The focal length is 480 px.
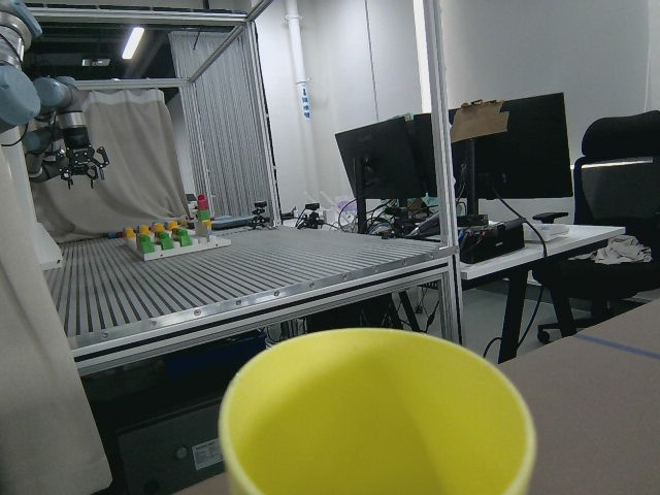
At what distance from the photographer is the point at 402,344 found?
16.2 centimetres

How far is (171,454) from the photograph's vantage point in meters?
1.104

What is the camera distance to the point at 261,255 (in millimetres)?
1408

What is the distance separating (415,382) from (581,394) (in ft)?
0.880

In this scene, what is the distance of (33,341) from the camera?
2.345 ft

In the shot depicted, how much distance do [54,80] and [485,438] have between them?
154.8cm

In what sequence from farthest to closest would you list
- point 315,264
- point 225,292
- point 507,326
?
1. point 507,326
2. point 315,264
3. point 225,292

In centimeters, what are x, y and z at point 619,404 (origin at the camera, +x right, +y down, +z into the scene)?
(20.7, 11.1, 34.3)

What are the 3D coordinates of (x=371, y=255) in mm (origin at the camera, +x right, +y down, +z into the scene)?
(103, 12, 1194)

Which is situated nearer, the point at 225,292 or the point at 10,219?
the point at 10,219

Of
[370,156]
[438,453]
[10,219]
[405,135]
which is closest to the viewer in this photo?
[438,453]

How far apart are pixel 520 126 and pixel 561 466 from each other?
4.532ft

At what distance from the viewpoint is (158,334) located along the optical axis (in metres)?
0.851

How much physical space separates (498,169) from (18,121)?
4.411ft

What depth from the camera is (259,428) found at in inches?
5.30

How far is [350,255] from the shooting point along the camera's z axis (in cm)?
123.1

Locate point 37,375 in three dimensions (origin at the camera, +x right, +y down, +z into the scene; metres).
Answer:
(-0.440, 0.189, 0.718)

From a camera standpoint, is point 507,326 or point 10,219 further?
point 507,326

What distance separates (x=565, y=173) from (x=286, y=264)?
0.893 m

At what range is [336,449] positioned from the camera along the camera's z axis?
0.163 meters

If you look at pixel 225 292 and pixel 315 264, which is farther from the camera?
pixel 315 264

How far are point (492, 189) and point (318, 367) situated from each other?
1579 millimetres

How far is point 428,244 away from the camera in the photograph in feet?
4.062
